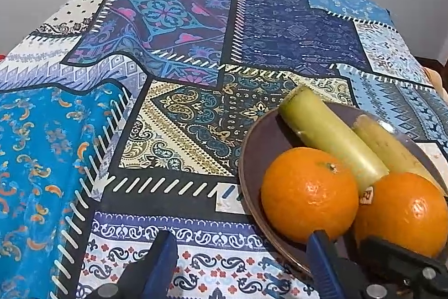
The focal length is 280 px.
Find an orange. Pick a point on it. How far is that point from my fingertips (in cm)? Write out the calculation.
Where the fingertips would meet: at (242, 238), depth ~ 13.1 cm
Orange: at (307, 190), depth ~ 15.2 cm
Ahead = object depth - fingertip depth = 15.2 - 13.1 = 2.1 cm
Right of the fingertips ~ 3.6 cm
Down from the fingertips ~ -2.1 cm
Distance = sqrt(ahead**2 + right**2 + down**2) = sqrt(2.1**2 + 3.6**2 + (-2.1)**2) = 4.7 cm
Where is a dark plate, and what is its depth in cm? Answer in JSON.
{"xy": [269, 136], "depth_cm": 22.6}
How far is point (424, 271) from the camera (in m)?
0.105
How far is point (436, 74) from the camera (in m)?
0.407
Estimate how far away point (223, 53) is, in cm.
33.3
